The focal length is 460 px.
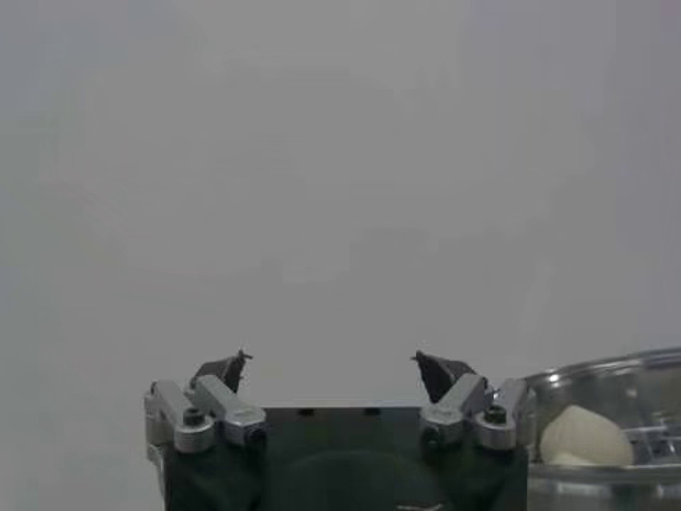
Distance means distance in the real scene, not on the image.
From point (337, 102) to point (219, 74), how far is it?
0.17 metres

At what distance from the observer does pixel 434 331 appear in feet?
2.16

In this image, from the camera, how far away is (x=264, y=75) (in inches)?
25.68

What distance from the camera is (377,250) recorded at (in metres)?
0.66

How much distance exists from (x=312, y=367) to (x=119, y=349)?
27.5cm

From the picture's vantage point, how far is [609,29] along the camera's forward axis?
0.71m

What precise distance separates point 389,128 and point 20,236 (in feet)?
1.81

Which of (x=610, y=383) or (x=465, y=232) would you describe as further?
(x=465, y=232)

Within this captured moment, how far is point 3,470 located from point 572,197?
90.6cm

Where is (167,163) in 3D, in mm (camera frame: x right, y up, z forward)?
(-248, 132, 635)

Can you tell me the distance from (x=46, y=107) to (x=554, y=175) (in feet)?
2.43

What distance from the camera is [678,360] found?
1.499 ft

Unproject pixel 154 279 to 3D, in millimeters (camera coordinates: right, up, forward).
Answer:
(-265, -34, 630)

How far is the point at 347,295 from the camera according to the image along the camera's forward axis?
0.65 m

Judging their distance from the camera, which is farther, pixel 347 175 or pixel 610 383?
pixel 347 175

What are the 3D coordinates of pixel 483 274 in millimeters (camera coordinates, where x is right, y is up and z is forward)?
(203, -27, 669)

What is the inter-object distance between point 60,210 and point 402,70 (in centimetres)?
53.4

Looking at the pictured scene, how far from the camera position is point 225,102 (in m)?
0.65

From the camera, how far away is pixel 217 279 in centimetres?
63.8

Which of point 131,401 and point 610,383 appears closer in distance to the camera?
point 610,383

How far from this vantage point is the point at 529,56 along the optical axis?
2.280 feet
